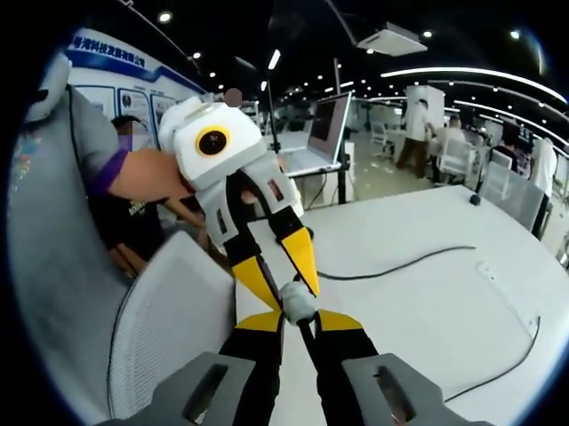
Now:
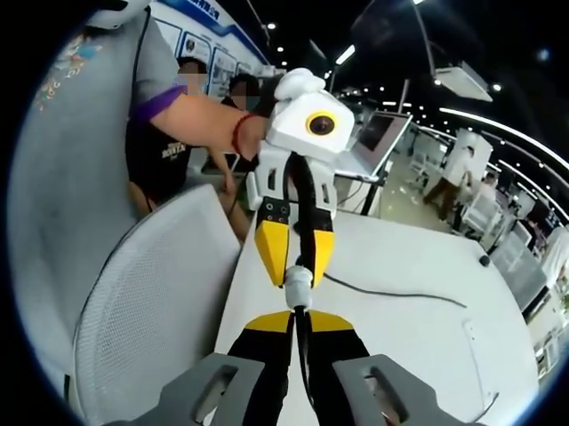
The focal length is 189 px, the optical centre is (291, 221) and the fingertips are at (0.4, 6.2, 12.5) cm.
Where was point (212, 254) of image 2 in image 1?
[208, 291]
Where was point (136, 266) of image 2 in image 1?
[141, 330]
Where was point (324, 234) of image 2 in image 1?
[292, 239]
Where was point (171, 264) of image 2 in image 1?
[172, 315]
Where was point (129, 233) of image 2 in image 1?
[124, 303]
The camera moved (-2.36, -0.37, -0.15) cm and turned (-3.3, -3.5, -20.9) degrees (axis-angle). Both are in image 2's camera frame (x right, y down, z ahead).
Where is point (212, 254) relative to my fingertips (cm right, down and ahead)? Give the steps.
Match in image 1: (208, 291)
Lens distortion: too large to triangulate
Estimated depth: about 33.3 cm
Right of the camera: about -15.0 cm
Down from the camera: about 6.3 cm
Offset = (right, down, depth) - fingertips = (-15.0, 6.3, 33.3) - (0.4, 6.2, 12.5) = (-15.4, 0.1, 20.8) cm
If I closed now, would that point be between the fingertips? no
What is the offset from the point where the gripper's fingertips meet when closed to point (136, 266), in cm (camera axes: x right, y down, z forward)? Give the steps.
Match in image 1: (141, 330)
Lens distortion: too large to triangulate
Estimated depth: about 17.9 cm
Right of the camera: about -20.3 cm
Down from the camera: about 5.9 cm
Offset = (right, down, depth) - fingertips = (-20.3, 5.9, 17.9) - (0.4, 6.2, 12.5) = (-20.7, -0.3, 5.4) cm
If I closed now, would that point be between the fingertips? no
